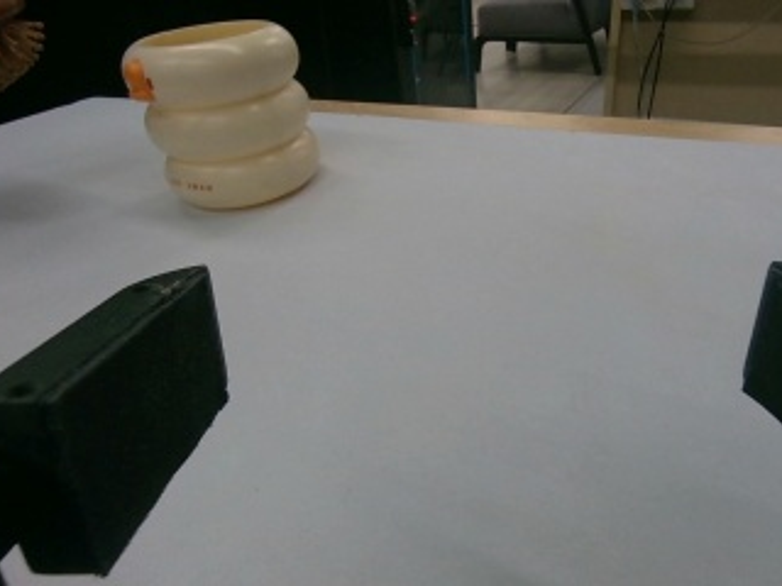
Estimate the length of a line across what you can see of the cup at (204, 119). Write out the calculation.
True size ~ 9.9 cm
Edges: (147, 133), (306, 96)
Size in the image = sqrt((306 - 147)**2 + (133 - 96)**2) = 163 px
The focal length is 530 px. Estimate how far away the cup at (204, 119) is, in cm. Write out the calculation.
Distance from the camera = focal length * true size / size in the image = 530 * 9.9 / 163 = 32.2 cm
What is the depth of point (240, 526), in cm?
15.6
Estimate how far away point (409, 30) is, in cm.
155.5
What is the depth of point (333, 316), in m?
0.241
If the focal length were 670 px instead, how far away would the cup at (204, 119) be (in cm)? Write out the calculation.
Distance from the camera = focal length * true size / size in the image = 670 * 9.9 / 163 = 40.7 cm
